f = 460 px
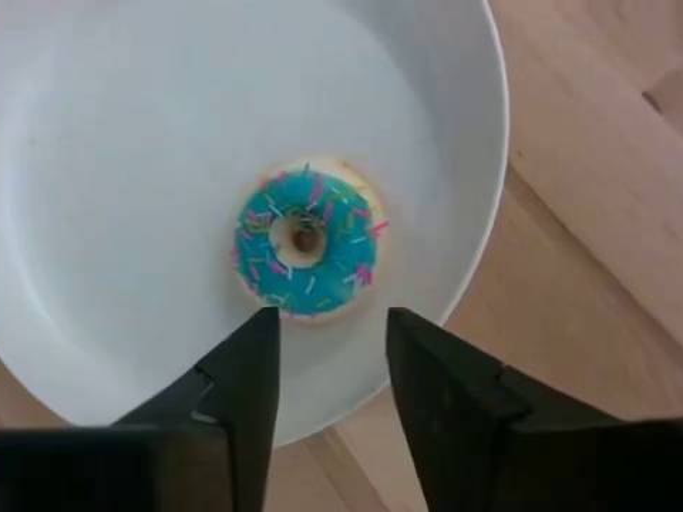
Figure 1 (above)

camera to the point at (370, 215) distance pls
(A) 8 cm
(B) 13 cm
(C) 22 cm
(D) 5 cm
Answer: (B)
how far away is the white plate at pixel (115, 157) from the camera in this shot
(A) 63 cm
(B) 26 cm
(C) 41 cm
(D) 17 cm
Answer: (D)
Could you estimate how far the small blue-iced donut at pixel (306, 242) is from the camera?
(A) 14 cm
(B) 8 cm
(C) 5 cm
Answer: (A)
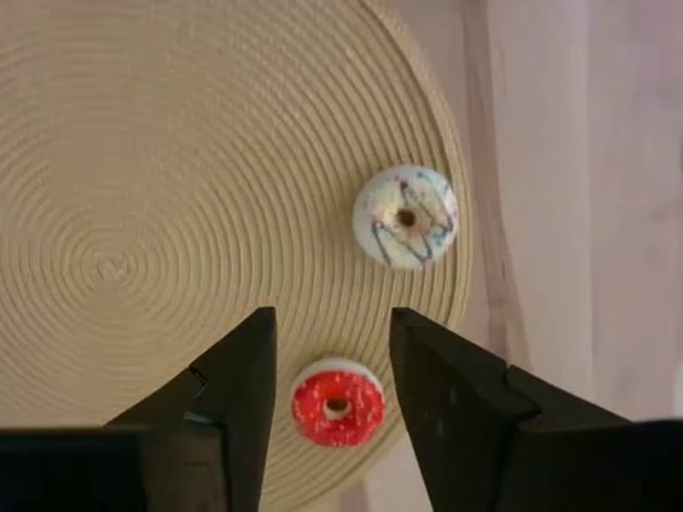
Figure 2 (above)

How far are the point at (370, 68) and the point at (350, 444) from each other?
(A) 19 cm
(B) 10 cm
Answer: (A)
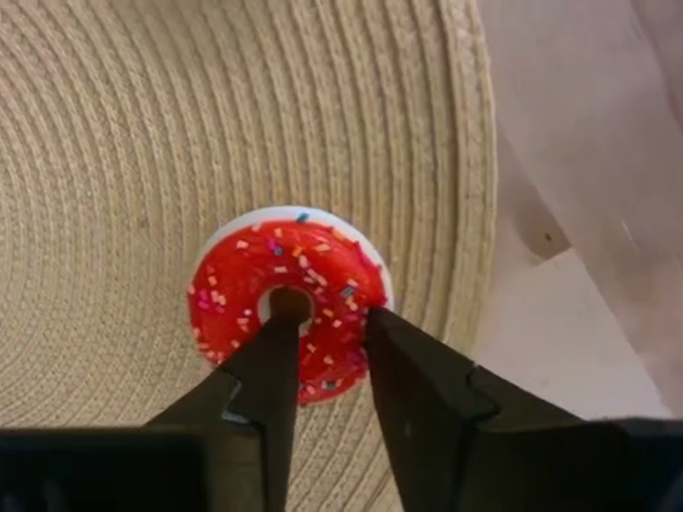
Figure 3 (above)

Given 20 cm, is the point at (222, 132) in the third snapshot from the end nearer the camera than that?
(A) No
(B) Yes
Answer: (B)
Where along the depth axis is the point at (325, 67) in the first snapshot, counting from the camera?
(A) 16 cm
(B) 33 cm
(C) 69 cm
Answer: (A)
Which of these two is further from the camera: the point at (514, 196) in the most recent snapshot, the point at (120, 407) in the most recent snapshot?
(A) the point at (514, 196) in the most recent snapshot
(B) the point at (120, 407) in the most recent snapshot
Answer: (B)
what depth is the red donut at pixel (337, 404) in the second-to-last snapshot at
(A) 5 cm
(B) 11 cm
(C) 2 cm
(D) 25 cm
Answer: (D)
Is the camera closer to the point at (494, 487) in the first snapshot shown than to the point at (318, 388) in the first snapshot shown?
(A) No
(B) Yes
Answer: (B)
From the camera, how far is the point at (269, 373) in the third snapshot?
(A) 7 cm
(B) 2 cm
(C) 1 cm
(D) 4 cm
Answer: (A)
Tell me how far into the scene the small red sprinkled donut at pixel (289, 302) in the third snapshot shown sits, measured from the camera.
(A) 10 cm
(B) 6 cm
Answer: (A)
